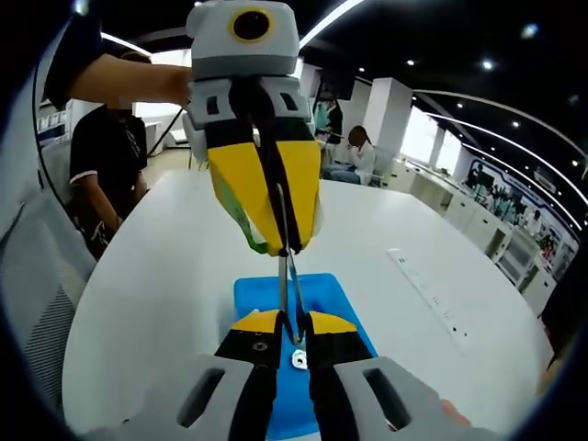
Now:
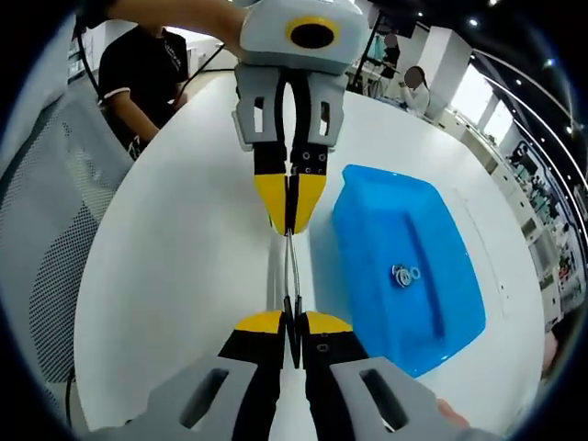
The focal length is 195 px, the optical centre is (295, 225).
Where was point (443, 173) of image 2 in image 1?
[373, 240]
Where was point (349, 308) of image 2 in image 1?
hidden
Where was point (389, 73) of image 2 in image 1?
[334, 139]
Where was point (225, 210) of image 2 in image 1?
[161, 314]
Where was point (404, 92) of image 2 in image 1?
[351, 154]
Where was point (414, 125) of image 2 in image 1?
[349, 195]
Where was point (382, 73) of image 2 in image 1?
[328, 141]
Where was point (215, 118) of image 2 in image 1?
[158, 225]
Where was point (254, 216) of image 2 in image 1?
[180, 319]
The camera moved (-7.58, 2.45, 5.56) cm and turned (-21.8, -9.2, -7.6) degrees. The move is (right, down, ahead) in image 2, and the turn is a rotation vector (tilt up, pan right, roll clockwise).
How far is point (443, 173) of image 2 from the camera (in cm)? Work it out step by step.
Match in image 1: (373, 240)
Lens distortion: too large to triangulate
Depth by eye: about 33.3 cm
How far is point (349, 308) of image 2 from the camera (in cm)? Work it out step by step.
Match in image 1: hidden, so can't triangulate
Depth by eye: about 14.2 cm
